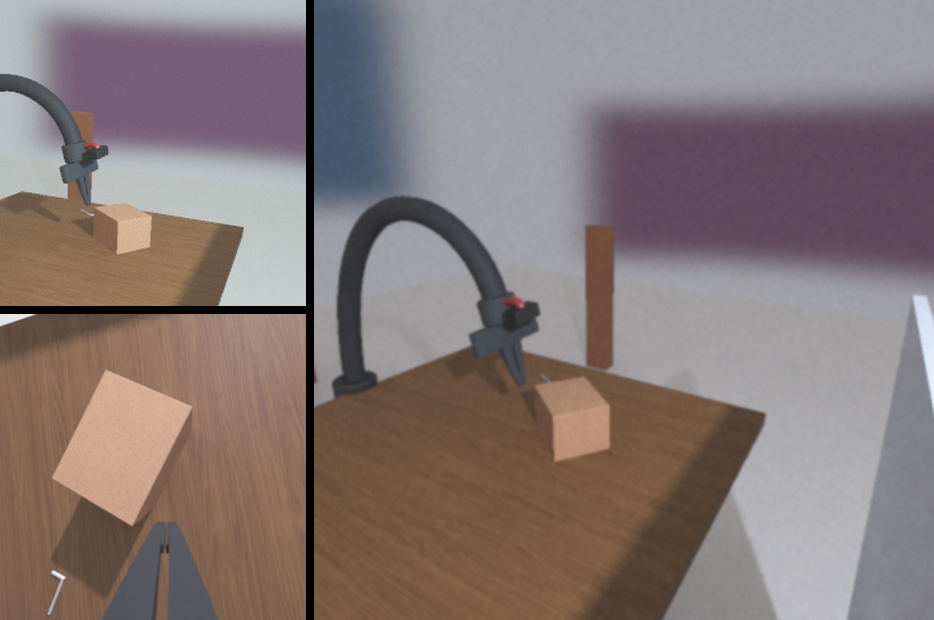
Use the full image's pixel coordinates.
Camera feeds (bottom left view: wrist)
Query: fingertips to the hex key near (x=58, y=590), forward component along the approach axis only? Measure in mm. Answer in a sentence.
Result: To be level with the hex key near (x=58, y=590), the gripper must still advance 82 mm.
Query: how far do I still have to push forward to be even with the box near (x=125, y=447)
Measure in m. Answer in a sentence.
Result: Ignoring sideways offset, the box near (x=125, y=447) is ahead of the fingertips along the tool axis by 0.036 m.
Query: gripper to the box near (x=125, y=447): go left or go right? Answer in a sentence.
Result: To grasp the box near (x=125, y=447), the jaws have to slide left.
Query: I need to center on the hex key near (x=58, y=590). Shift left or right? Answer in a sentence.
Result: The hex key near (x=58, y=590) lies to the gripper's left.
